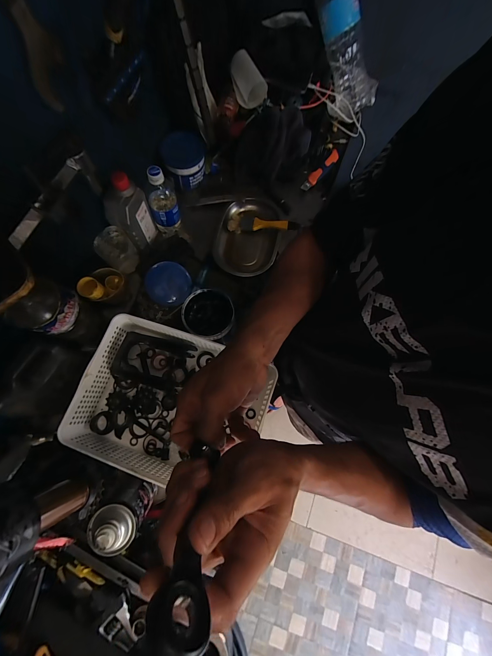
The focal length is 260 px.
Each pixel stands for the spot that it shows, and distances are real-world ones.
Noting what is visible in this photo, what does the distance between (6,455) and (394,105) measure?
4.743ft

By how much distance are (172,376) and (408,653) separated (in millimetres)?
1719

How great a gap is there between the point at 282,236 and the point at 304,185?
17.1cm

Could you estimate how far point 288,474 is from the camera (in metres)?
0.210

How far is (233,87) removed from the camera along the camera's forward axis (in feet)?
2.270

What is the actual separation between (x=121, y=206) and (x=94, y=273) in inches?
5.54

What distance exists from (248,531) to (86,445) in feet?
1.325

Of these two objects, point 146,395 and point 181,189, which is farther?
point 181,189

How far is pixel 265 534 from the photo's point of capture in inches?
7.13

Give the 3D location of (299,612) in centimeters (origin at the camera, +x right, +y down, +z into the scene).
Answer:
(24.2, 129.3, 118.4)

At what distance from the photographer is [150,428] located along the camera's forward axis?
0.518 m

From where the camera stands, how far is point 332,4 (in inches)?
27.49

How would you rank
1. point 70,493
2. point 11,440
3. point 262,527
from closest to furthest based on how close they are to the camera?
point 262,527 < point 70,493 < point 11,440

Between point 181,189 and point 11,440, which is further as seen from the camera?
point 181,189

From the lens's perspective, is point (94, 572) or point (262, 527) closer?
point (262, 527)

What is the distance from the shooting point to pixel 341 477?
277 millimetres

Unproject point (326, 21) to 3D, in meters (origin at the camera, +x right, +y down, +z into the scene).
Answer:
(0.214, -0.819, 0.722)

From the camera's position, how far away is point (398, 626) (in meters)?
1.183

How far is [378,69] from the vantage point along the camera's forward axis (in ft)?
2.819

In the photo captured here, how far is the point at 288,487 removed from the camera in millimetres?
203

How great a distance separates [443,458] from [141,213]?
24.44 inches

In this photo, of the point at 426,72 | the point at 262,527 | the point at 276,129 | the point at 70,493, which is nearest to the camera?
the point at 262,527

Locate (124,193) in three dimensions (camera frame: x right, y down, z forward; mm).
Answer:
(-234, -257, 509)
